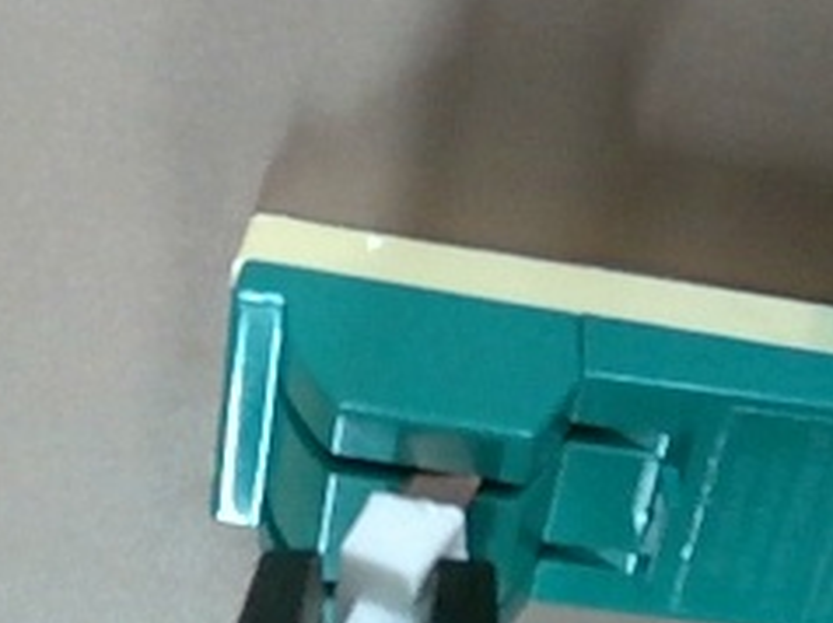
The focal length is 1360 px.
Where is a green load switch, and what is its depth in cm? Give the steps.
Location: (698, 453)
Edge pixels: (598, 603), (650, 282)
Size in the image = √((650 - 598)² + (603 - 282)²) = 325 px
Real size ≈ 4.9 cm
Distance from the camera = focal length · real size / size in the image = 1360 · 4.9 / 325 = 20.5 cm
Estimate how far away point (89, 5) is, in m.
0.206
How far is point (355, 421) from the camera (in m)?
0.178
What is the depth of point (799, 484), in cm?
19.5
